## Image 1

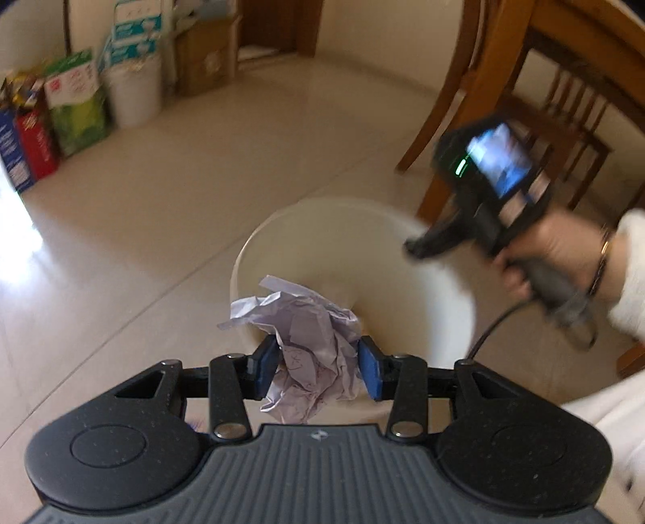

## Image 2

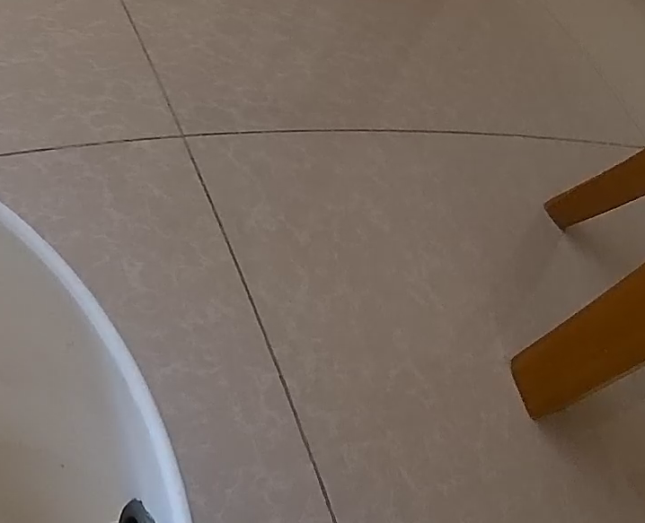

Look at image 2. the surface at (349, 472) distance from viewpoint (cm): 44.8
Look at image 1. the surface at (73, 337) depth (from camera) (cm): 44.2
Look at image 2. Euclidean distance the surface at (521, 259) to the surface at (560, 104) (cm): 35.3
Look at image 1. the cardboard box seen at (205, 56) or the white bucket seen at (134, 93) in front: white bucket
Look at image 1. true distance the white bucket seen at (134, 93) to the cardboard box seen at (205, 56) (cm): 39.4
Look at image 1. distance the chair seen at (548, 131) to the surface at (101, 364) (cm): 117.3
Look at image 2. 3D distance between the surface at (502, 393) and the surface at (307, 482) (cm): 20.5
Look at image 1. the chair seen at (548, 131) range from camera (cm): 59.5
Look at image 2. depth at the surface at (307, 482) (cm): 43.2
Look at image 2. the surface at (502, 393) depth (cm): 54.6
